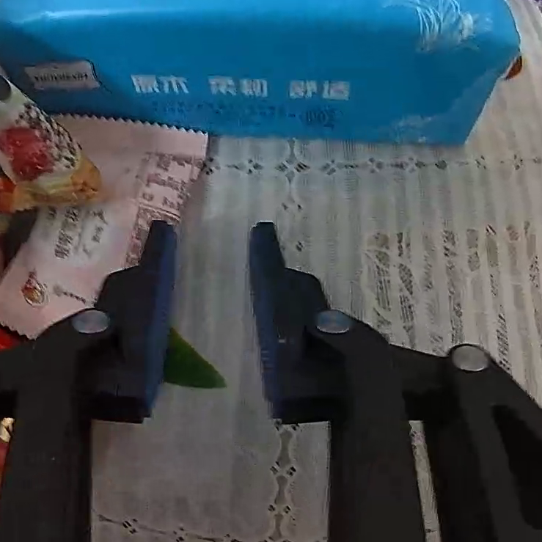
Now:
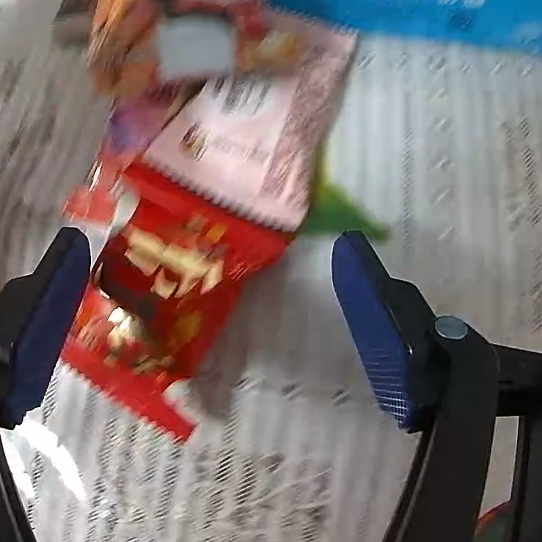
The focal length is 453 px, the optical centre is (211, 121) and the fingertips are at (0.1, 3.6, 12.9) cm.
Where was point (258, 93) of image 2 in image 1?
[94, 226]
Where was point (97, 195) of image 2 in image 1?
out of view
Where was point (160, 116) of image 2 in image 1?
out of view
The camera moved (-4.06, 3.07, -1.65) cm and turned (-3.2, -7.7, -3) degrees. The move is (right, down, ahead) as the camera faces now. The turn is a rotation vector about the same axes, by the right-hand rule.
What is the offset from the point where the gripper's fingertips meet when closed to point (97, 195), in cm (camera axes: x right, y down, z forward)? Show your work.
In image 1: out of view, so can't triangulate
Estimated depth ≈ 14.7 cm
Right of the camera = (x - centre x) * depth / focal length = (97 - 211) * 14.7 / 453 = -3.7 cm
Down from the camera = (y - centre y) * depth / focal length = (195 - 121) * 14.7 / 453 = 2.4 cm
From the fingertips = (right, down, depth) - fingertips = (-3.7, 2.4, 14.7) - (0.1, 3.6, 12.9) = (-3.8, -1.2, 1.8) cm
Would the fingertips close on that exact spot? no
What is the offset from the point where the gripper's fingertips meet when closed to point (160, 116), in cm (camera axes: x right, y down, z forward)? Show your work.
In image 1: out of view, so can't triangulate
Estimated depth ≈ 14.9 cm
Right of the camera = (x - centre x) * depth / focal length = (160 - 211) * 14.9 / 453 = -1.7 cm
Down from the camera = (y - centre y) * depth / focal length = (116 - 121) * 14.9 / 453 = -0.2 cm
From the fingertips = (right, down, depth) - fingertips = (-1.7, -0.2, 14.9) - (0.1, 3.6, 12.9) = (-1.8, -3.8, 2.0) cm
Would the fingertips close on that exact spot? no
